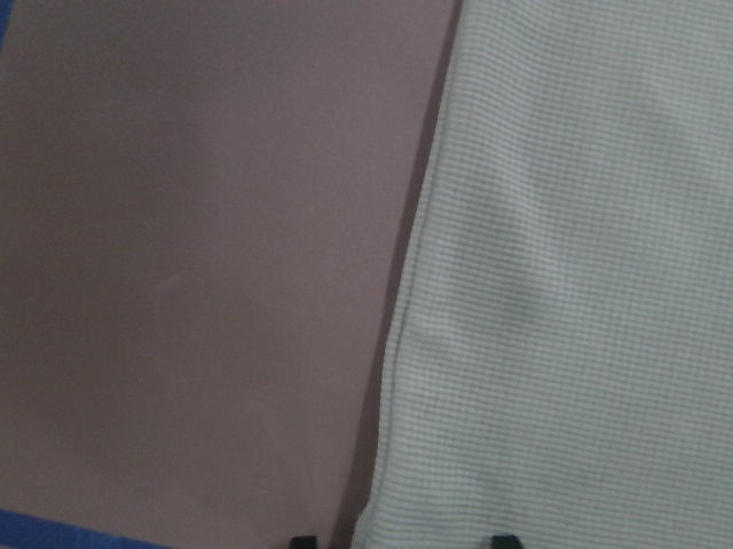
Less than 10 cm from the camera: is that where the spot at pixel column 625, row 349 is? no
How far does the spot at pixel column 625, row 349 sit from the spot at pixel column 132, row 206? My estimate is 14.7 cm.
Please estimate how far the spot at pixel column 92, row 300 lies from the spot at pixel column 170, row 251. Looks like 2.5 cm.
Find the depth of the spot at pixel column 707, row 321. About 15.5 cm.
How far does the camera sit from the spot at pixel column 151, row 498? Its depth is about 14.7 cm.
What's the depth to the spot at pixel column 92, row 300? Approximately 14.9 cm.
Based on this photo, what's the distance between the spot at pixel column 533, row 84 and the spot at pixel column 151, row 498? Around 16.0 cm, point to point.
